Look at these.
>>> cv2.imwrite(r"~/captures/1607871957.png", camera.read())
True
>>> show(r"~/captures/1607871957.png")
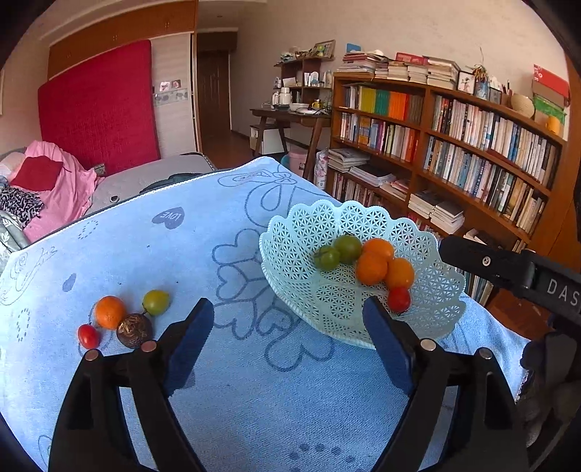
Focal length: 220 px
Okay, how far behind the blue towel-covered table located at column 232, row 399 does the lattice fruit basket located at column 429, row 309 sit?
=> Around 0.045m
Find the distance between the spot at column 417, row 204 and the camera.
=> Around 1.178m
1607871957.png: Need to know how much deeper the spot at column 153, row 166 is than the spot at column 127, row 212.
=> Around 1.307m
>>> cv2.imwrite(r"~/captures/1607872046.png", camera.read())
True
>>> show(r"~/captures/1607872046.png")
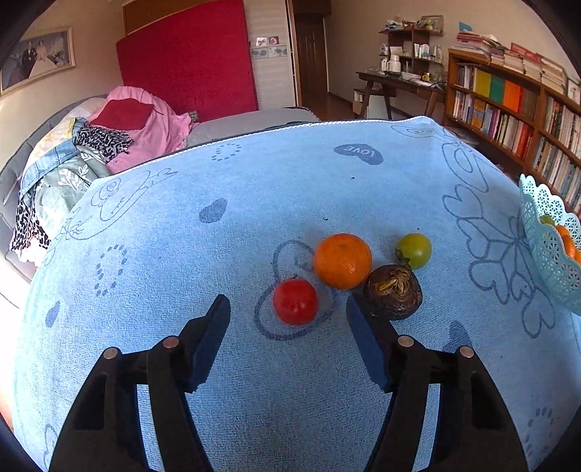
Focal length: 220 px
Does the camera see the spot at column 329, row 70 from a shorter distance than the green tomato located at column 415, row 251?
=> Nope
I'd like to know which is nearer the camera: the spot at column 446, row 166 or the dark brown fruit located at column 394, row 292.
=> The dark brown fruit located at column 394, row 292
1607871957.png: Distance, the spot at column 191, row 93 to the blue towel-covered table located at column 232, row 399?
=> Around 3.519m
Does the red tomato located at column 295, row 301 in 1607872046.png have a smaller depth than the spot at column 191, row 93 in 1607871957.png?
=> Yep
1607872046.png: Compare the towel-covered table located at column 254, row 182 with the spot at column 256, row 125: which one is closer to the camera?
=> The towel-covered table located at column 254, row 182
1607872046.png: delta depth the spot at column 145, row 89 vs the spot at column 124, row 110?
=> Around 0.910m
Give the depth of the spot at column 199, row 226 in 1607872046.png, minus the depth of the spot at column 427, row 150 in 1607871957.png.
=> -0.849m
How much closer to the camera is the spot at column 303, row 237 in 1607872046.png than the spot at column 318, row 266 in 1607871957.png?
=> 0.061m
